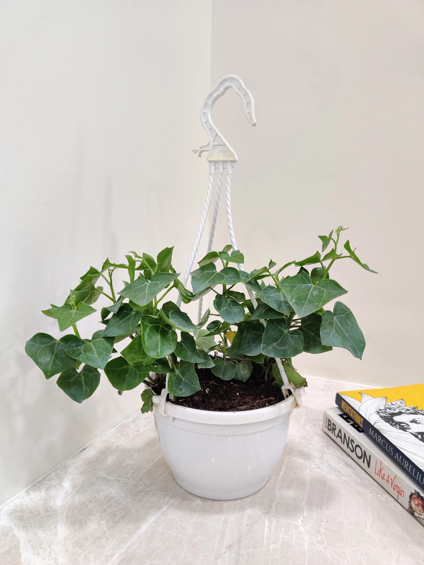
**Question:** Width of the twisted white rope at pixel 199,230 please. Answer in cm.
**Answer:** 0.4 centimeters

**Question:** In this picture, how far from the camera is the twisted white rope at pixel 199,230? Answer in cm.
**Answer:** 67.9 centimeters

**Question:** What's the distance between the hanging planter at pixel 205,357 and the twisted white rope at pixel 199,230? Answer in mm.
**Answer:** 169 millimeters

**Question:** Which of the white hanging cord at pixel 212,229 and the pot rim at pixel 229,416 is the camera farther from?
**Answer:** the white hanging cord

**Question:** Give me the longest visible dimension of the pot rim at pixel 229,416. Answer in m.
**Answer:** 0.159 meters

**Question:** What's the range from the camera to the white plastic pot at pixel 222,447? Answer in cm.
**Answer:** 62.3 centimeters

